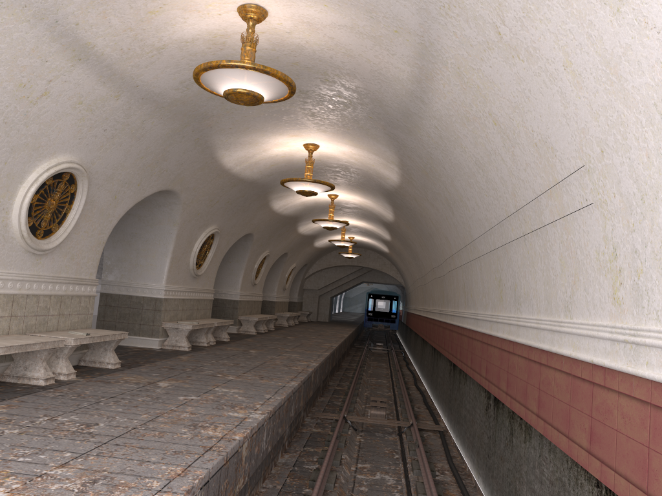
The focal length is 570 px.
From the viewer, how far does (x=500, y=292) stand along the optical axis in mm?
6541

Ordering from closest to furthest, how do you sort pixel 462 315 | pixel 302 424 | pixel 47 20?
pixel 47 20
pixel 462 315
pixel 302 424

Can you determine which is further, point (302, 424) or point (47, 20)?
point (302, 424)

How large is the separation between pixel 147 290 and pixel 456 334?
19.5 feet

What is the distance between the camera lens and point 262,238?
56.2 ft

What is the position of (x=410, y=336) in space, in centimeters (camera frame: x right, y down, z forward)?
(364, 405, 2614)

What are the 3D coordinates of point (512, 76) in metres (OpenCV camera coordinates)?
(1.28, -1.21, 4.05)

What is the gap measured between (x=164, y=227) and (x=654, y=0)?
977 centimetres

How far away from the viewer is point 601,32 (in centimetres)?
282

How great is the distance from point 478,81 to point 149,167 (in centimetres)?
556

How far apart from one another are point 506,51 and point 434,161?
3.75 meters

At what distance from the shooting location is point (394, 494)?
7236 mm

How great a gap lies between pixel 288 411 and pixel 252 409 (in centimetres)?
141

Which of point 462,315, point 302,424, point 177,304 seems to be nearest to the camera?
point 462,315

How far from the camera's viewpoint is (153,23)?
5714 millimetres

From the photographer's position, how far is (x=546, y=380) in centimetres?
463

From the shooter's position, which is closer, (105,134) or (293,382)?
(105,134)

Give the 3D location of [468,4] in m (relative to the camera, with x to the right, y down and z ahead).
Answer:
(0.93, -1.66, 3.90)

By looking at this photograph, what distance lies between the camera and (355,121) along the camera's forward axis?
8491 millimetres

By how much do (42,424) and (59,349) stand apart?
7.74 ft

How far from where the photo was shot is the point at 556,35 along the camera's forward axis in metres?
3.22

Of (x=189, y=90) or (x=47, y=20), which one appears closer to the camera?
(x=47, y=20)

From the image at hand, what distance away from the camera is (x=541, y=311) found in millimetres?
4887
